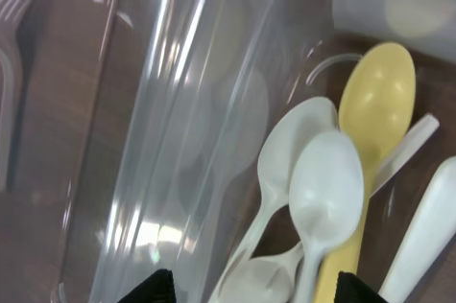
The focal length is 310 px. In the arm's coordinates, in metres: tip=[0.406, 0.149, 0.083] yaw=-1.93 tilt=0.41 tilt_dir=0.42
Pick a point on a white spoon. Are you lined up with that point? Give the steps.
White spoon: at (309, 119)
Where the gripper would land: (291, 226)
Gap right in the picture ≈ 0.004 m
Gap up in the picture ≈ 0.052 m
Picture right, in the arm's axes = (cos(yaw), sin(yaw)) = (cos(-1.93), sin(-1.93)) = (-0.352, -0.936)
Picture up, in the arm's axes = (-sin(yaw), cos(yaw)) = (0.936, -0.352)
Move = gap right × picture right + gap up × picture up = 0.004 × (-0.352, -0.936) + 0.052 × (0.936, -0.352) = (0.047, -0.022) m
New position = tip + move = (0.406, 0.149) + (0.047, -0.022) = (0.453, 0.127) m
Distance to move = √(0.047² + (-0.022)²) = 0.052 m
Lined up (within 0.02 m)? 0.052 ≥ 0.02, so no
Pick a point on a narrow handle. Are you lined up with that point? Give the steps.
Narrow handle: at (305, 295)
Where the gripper would land: (291, 226)
Gap right in the picture ≈ 0.007 m
Gap up in the picture ≈ -0.039 m
Picture right, in the arm's axes = (cos(yaw), sin(yaw)) = (cos(-1.93), sin(-1.93)) = (-0.352, -0.936)
Picture up, in the arm's axes = (-sin(yaw), cos(yaw)) = (0.936, -0.352)
Move = gap right × picture right + gap up × picture up = 0.007 × (-0.352, -0.936) + (-0.039) × (0.936, -0.352) = (-0.039, 0.007) m
New position = tip + move = (0.406, 0.149) + (-0.039, 0.007) = (0.367, 0.156) m
Distance to move = √((-0.039)² + 0.007²) = 0.040 m
Lined up (within 0.02 m)? 0.040 ≥ 0.02, so no
